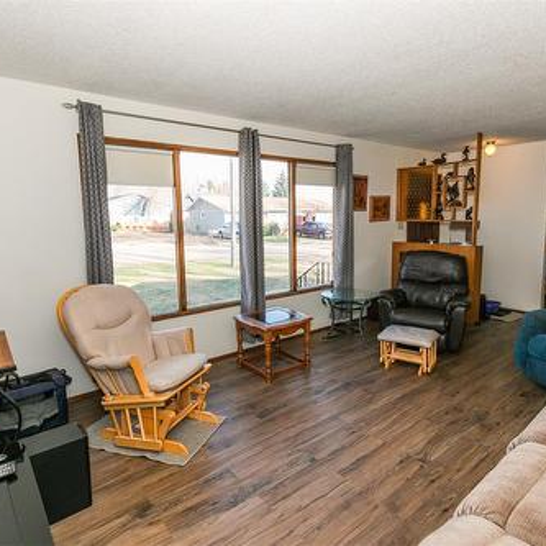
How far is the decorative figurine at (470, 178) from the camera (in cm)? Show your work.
Edges: (470, 167), (469, 191)
Physical size: about 34.1 cm
Size in pixels = sqrt((470 - 469)^2 + (191 - 167)^2) = 24 px
Focal length: about 390 px
Depth = focal length * physical size / size in pixels = 390 * 34.1 / 24 = 554.1 cm
